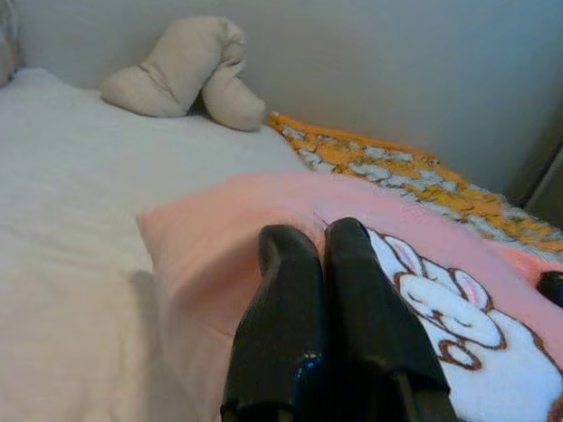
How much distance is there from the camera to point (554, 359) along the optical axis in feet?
0.446

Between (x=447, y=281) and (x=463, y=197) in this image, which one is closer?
(x=447, y=281)

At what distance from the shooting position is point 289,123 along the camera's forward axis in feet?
4.268

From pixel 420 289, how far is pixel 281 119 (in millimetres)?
1221

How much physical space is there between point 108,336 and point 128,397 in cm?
6.9

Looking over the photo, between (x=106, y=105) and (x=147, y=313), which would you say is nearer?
(x=147, y=313)

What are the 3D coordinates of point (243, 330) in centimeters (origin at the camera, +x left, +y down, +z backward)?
(0.7, 2.2, -6.8)

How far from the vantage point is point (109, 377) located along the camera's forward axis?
1.056 feet

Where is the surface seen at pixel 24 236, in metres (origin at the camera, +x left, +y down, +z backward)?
(0.308, 0.031, -0.445)

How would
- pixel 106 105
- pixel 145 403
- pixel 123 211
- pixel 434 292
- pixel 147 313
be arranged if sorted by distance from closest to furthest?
pixel 434 292, pixel 145 403, pixel 147 313, pixel 123 211, pixel 106 105

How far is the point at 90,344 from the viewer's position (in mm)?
343

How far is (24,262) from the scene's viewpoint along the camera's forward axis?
0.409 metres

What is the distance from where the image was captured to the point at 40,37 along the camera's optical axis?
1049 mm

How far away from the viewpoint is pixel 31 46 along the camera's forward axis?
1054 mm

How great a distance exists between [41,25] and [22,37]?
62 mm

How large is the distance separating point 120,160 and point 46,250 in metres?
0.310

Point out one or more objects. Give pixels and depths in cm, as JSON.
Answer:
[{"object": "beige soft toy", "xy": [184, 69], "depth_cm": 103.4}]

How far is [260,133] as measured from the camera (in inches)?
46.16
